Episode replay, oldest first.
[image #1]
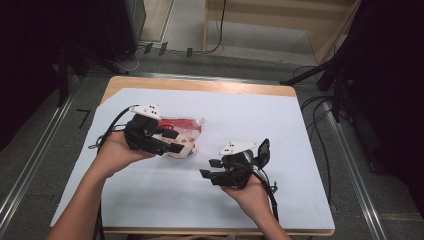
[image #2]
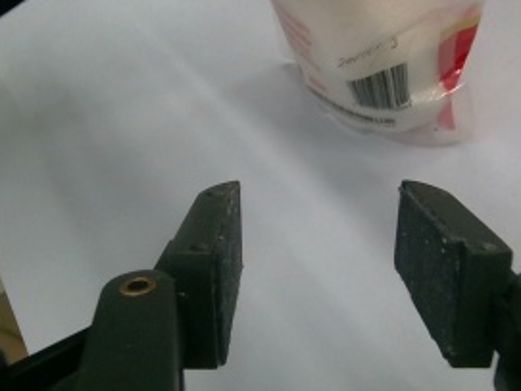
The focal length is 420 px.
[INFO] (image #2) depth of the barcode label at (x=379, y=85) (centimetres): 17
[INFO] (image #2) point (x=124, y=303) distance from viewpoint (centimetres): 7
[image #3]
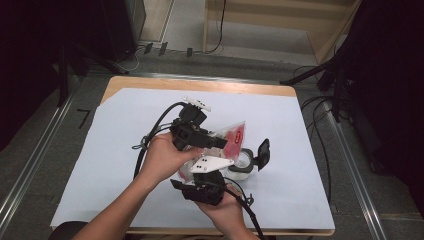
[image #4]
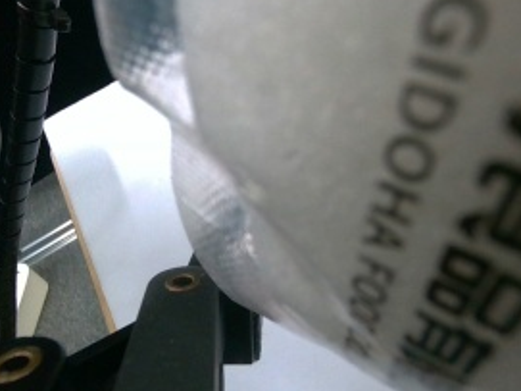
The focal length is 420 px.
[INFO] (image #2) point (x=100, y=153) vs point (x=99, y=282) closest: point (x=99, y=282)
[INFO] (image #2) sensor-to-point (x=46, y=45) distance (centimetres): 35
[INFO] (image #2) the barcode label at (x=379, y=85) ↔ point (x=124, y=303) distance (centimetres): 14
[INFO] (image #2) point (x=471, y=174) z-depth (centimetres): 19
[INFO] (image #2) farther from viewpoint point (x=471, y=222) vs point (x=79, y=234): point (x=79, y=234)
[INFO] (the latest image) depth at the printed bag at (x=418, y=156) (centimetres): 4
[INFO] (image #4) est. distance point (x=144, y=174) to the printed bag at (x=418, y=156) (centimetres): 28
